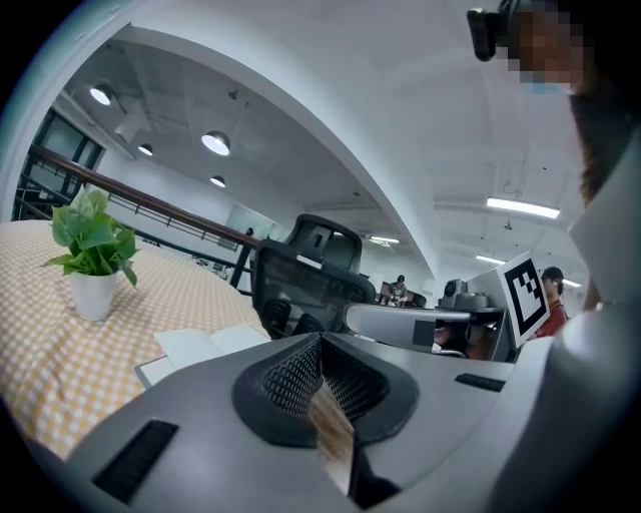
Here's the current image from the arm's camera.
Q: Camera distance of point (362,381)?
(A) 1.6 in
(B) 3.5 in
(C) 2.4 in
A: C
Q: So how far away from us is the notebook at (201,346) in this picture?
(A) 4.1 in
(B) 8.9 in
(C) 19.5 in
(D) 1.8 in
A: B
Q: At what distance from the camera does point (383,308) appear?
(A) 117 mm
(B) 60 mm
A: A
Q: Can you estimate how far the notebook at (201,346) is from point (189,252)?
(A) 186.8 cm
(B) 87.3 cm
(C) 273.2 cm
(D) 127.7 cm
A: B
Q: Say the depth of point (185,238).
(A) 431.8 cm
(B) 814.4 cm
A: A
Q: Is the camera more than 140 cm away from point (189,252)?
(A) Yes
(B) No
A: B
